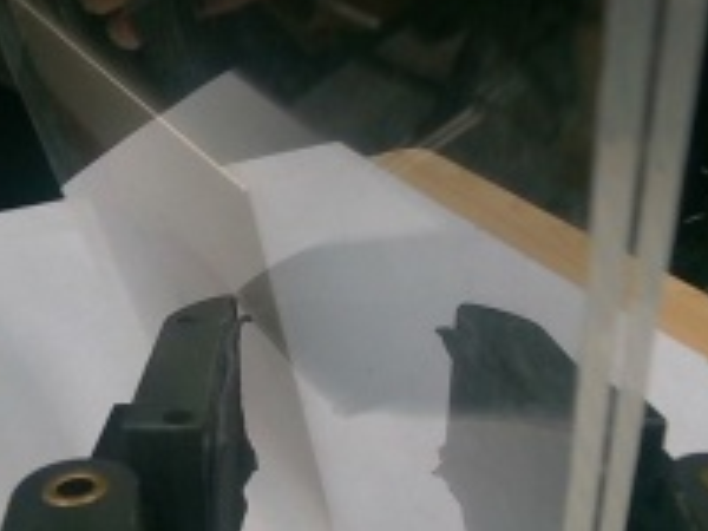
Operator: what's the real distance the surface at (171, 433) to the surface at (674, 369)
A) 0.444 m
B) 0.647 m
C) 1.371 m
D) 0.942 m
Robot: A
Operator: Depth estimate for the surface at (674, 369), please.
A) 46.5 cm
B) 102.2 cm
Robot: A
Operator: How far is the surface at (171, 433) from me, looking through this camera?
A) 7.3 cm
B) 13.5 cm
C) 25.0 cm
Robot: A
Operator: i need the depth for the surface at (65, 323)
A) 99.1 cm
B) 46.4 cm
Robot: B
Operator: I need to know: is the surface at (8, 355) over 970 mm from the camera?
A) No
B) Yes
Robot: A
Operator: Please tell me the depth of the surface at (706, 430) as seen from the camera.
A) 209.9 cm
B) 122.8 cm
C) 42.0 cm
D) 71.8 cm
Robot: C
